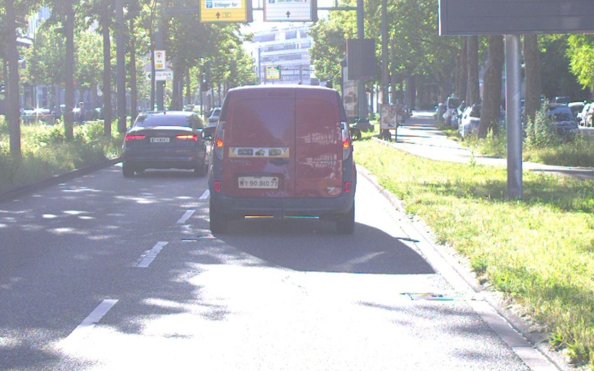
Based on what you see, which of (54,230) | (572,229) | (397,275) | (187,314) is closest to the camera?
(187,314)

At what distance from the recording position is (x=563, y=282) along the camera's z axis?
14552mm

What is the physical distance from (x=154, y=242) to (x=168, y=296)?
529 centimetres

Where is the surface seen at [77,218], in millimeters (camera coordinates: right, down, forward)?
(-2922, 441, 24045)

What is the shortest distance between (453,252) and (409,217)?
5.39 metres

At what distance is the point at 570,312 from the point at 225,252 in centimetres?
701

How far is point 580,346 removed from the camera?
11056 millimetres

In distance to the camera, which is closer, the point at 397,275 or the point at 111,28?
the point at 397,275

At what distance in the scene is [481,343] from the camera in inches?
476

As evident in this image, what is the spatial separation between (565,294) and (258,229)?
8949 mm

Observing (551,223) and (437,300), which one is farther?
(551,223)

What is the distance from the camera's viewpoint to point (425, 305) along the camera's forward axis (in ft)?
47.9

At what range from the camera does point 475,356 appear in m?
11.4

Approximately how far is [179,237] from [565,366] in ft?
34.8

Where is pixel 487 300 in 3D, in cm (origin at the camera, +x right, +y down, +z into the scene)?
(157, 94, 1490)

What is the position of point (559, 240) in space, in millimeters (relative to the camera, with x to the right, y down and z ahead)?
(2678, 558, 18401)

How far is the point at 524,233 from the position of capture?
63.7ft

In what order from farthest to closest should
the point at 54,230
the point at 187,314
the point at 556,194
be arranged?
the point at 556,194
the point at 54,230
the point at 187,314

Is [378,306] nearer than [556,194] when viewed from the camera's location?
Yes

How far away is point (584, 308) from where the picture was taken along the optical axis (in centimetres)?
1291

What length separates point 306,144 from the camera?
67.5 ft

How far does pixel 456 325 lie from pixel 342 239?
25.0ft

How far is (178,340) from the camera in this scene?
1210 centimetres
